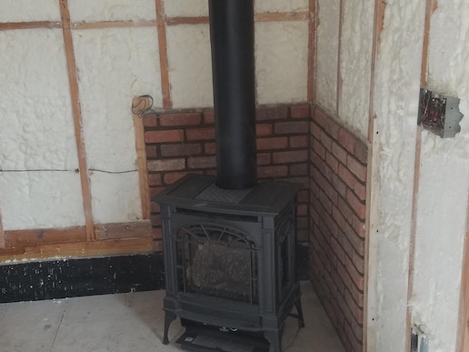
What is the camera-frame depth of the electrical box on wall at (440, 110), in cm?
175.9
